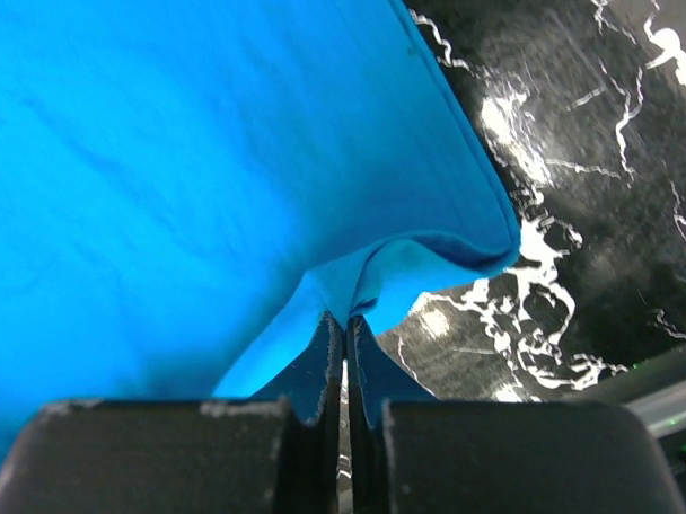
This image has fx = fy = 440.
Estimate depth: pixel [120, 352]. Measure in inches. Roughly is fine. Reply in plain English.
The distance between the lens and pixel [120, 352] is 12in.
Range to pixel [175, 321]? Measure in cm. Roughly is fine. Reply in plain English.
Pixel [175, 321] lies at roughly 28cm from the camera.
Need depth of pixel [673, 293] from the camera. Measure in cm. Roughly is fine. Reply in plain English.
From where the picture was taken, pixel [673, 293] is about 21cm away.
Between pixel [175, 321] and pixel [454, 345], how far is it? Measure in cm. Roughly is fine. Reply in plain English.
In the real scene, pixel [454, 345] and pixel [175, 321] are separated by 17cm, point to point.
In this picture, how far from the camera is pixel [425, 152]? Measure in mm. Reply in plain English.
Relative to the camera, pixel [425, 152] sits at a depth of 205mm.
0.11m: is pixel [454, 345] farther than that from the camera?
yep
